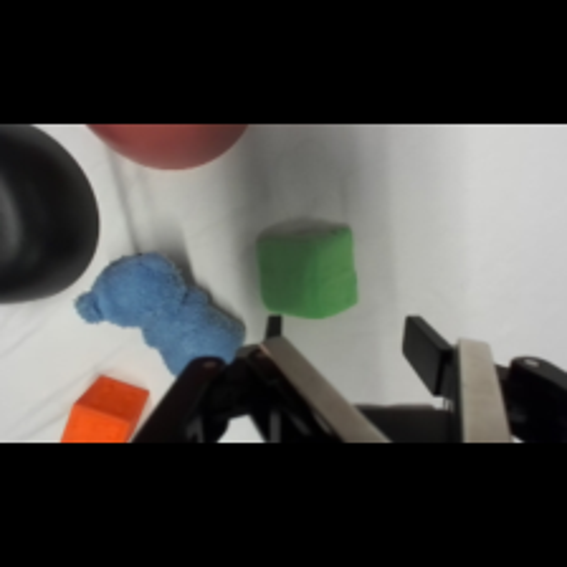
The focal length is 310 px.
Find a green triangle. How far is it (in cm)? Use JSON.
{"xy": [307, 267], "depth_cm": 27.7}
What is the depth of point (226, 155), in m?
0.289
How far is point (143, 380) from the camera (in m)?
0.337
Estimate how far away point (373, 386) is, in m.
0.363
